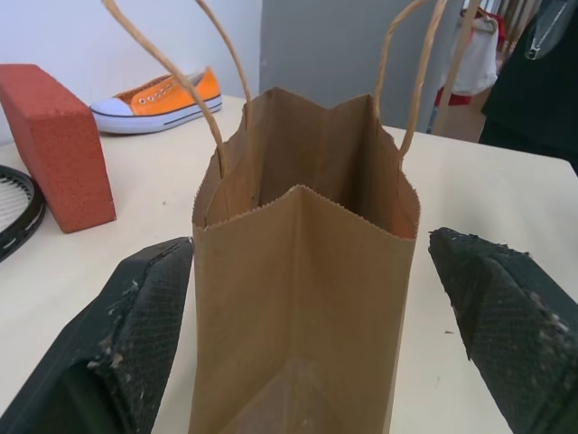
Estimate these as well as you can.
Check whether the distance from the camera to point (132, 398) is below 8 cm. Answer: Yes
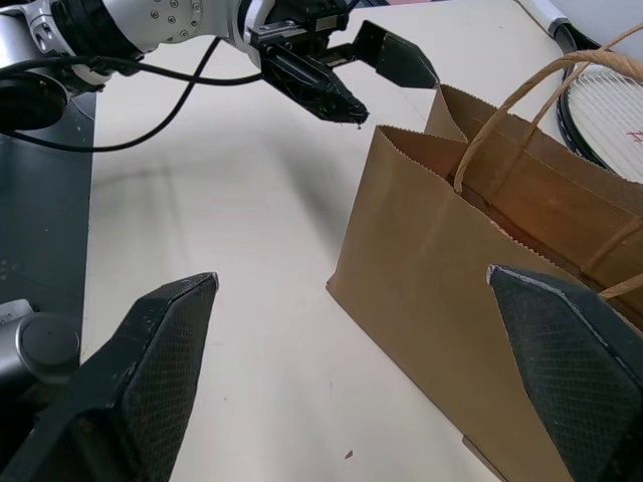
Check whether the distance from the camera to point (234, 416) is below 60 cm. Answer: Yes
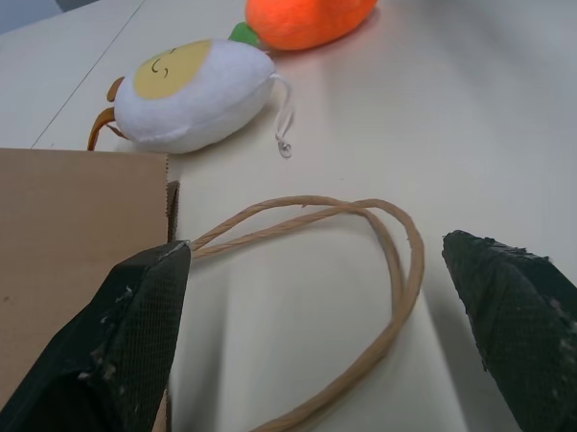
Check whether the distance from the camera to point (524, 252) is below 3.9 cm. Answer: No
